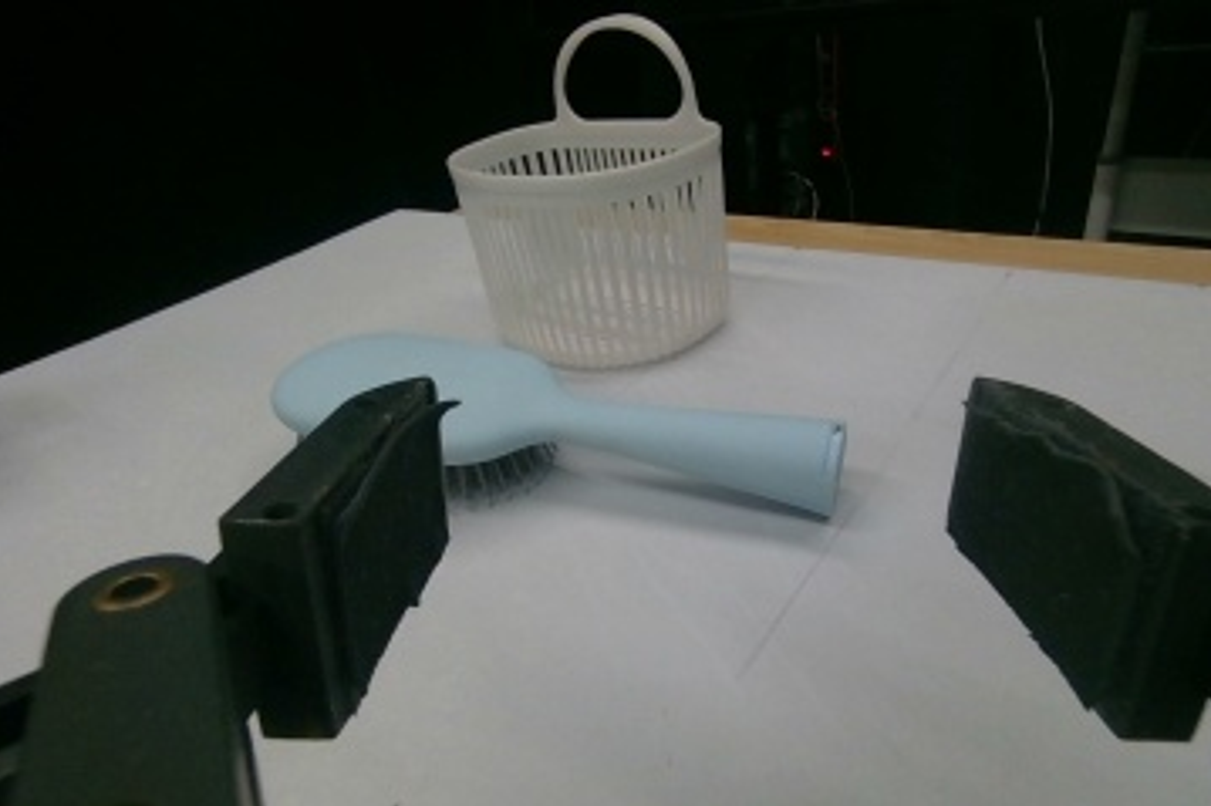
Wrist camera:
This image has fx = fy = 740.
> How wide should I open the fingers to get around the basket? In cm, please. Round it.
12
